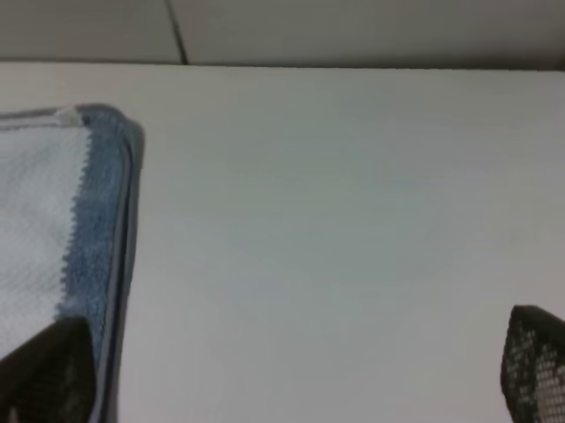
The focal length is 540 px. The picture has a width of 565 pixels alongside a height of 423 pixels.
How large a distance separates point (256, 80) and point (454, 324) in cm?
30.5

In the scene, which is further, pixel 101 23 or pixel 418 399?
pixel 101 23

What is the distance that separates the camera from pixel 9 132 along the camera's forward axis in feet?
1.679

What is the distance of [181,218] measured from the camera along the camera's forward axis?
0.487 m

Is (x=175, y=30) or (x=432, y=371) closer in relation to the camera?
(x=432, y=371)

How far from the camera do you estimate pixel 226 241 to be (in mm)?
479

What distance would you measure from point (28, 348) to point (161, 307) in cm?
35.8

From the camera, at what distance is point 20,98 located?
0.539 meters

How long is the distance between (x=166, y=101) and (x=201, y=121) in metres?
0.043

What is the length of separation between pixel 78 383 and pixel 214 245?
14.31 inches

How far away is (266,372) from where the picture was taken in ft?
1.418

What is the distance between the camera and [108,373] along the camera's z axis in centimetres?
42.4

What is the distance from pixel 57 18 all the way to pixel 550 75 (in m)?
0.494

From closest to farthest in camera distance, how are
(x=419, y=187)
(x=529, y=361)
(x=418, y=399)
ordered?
1. (x=529, y=361)
2. (x=418, y=399)
3. (x=419, y=187)

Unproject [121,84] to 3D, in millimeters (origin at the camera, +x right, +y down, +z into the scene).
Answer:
(-166, -131, 549)

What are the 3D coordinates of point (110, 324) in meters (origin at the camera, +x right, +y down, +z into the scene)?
(-0.140, 0.090, 0.435)

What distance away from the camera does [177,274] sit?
46.5cm

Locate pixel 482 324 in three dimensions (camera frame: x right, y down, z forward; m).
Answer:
(0.165, 0.094, 0.454)

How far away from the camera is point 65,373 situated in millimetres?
109

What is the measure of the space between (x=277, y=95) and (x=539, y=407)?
1.525ft

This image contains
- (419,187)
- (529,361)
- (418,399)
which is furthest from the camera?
(419,187)

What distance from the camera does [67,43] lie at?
53.6 centimetres
